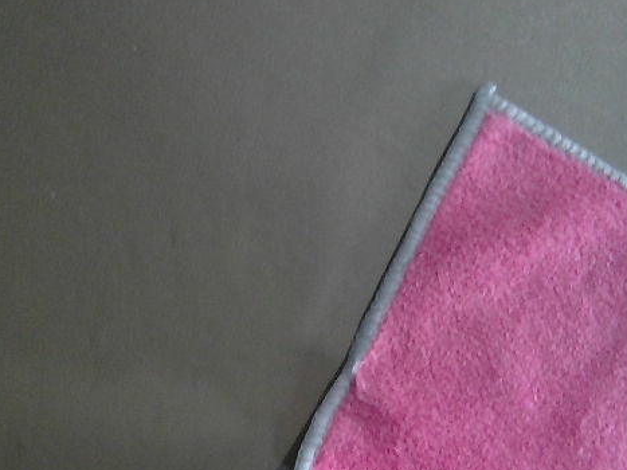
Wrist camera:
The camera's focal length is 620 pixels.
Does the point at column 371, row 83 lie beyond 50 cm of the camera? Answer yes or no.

no

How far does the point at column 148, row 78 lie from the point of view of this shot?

20.8 cm

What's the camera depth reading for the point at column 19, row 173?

20.0 cm

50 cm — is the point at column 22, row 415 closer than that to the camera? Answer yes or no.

yes

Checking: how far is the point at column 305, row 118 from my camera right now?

21.8 cm

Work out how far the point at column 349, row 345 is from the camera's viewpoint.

22.0 cm

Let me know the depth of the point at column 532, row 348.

23.2 cm

